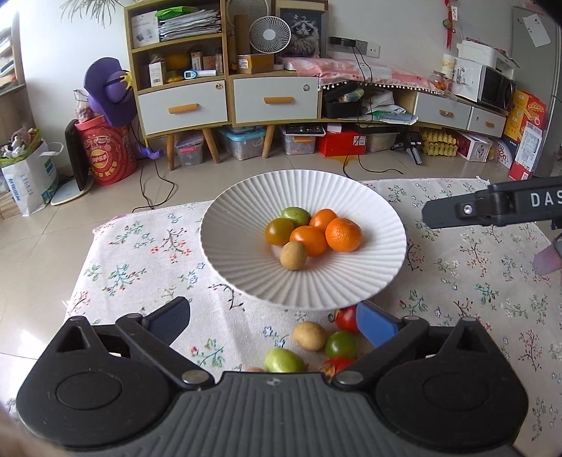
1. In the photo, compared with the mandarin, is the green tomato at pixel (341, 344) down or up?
Down
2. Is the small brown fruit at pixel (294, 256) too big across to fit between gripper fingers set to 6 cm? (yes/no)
No
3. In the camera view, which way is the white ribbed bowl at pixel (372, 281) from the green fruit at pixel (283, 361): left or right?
Right
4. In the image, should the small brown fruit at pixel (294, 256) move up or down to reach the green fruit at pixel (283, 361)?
Down
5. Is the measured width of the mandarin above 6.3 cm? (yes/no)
No
